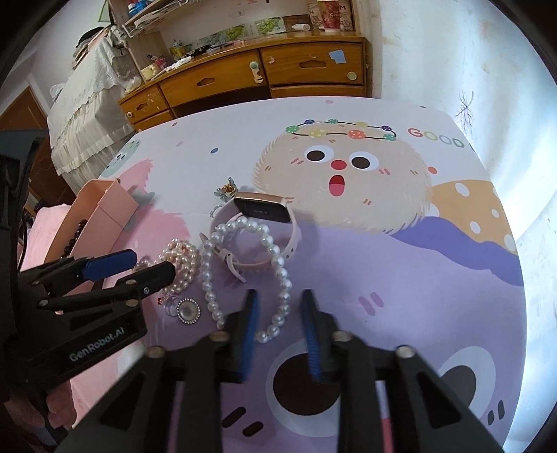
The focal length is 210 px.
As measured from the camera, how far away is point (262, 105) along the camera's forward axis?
29.2cm

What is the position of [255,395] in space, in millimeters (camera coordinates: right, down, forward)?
(-15, 95, 105)

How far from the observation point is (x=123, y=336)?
0.243 ft

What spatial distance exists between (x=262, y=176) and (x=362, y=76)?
0.634 m

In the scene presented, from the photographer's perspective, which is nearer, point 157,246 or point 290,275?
point 290,275

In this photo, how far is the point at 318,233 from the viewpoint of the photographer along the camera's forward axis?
154 millimetres

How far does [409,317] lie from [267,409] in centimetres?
10.5

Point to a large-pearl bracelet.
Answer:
(205,264)

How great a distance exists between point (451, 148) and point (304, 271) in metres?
0.232

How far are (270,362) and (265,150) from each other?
203 mm

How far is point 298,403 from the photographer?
98 mm

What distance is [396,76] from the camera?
25.0 centimetres

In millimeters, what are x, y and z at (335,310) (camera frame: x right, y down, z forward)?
(35, 44, 124)

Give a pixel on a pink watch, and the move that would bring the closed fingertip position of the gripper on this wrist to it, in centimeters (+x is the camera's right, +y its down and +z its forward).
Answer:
[264, 208], offset (-1.2, -5.9, 2.6)

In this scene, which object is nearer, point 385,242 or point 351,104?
point 385,242

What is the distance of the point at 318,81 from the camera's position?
0.568 metres

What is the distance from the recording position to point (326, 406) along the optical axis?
94 millimetres

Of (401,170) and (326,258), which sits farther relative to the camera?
(401,170)

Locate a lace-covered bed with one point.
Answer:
(87, 104)

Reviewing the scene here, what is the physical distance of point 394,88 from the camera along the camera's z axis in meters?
0.274
